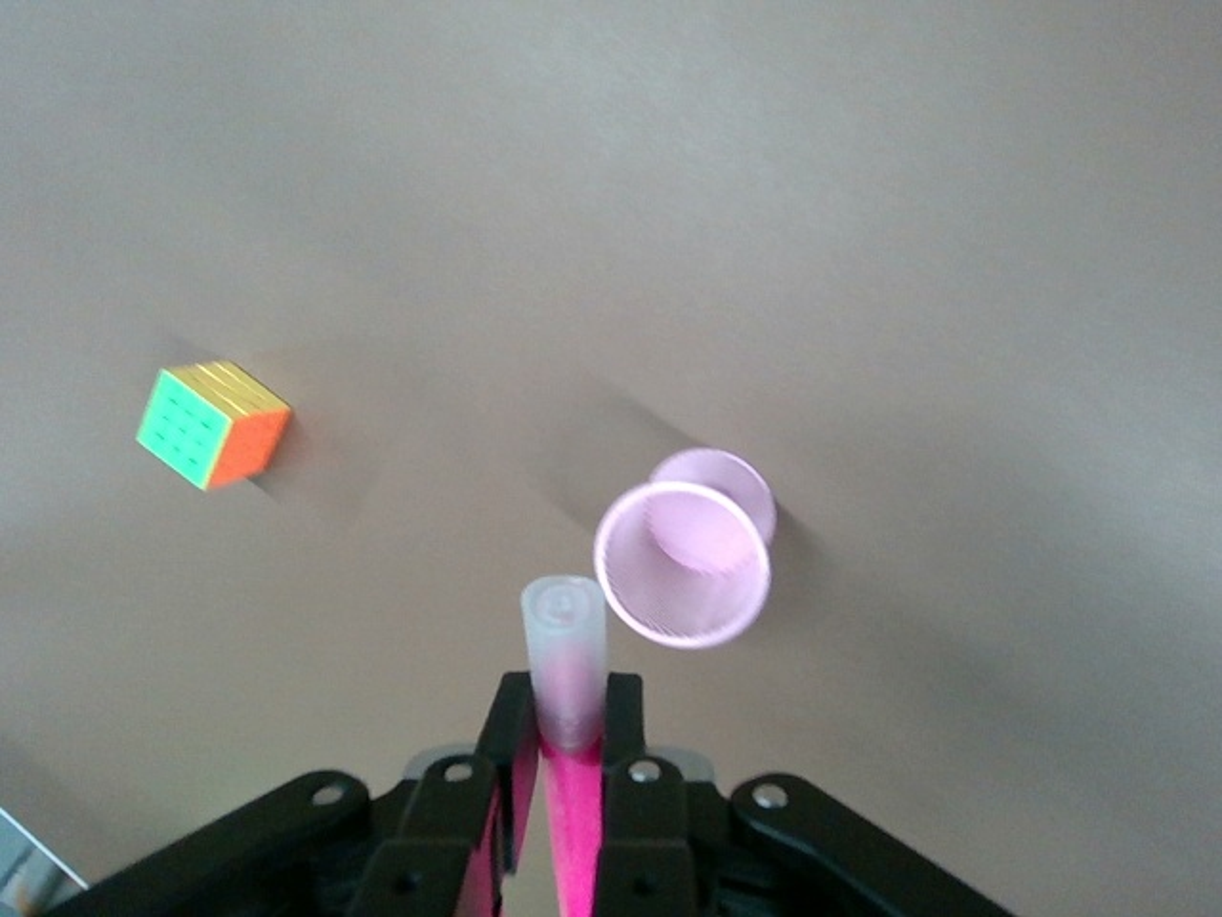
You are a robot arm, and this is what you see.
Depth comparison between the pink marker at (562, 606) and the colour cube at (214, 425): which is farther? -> The colour cube.
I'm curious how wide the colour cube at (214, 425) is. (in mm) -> 89 mm.
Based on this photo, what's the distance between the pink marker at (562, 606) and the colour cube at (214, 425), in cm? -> 42.8 cm.
